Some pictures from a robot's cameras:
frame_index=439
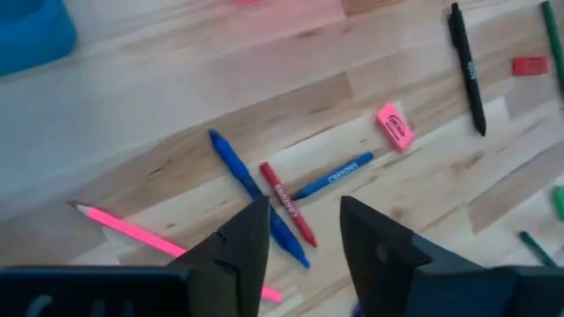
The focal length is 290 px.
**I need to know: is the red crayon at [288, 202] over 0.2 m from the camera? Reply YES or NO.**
YES

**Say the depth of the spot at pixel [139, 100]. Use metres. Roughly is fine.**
about 0.21 m

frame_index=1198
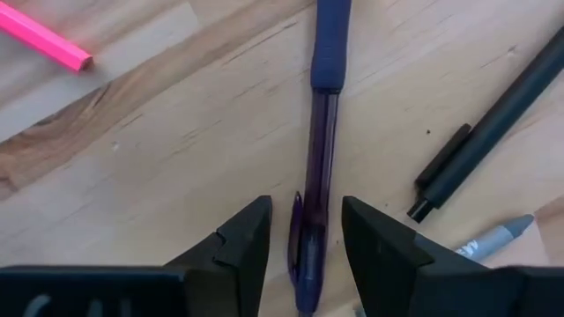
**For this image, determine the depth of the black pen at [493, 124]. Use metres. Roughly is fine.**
about 0.10 m

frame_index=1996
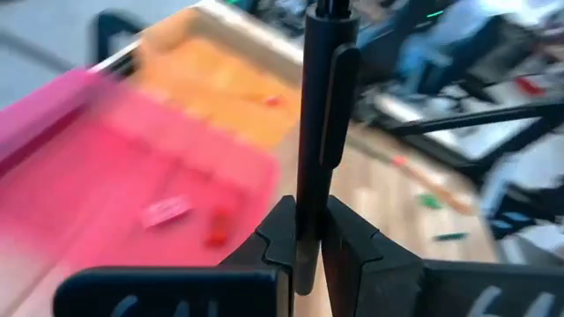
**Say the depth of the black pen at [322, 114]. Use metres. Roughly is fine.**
about 0.07 m

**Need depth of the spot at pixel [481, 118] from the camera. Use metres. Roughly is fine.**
about 0.59 m

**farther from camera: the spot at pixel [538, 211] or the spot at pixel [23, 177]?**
the spot at pixel [538, 211]

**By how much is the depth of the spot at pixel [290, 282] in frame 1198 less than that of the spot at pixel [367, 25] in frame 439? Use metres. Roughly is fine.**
0.16 m

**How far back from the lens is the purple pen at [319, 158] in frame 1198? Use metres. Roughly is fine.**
about 0.09 m

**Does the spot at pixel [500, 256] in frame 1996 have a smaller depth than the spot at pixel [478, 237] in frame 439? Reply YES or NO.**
NO

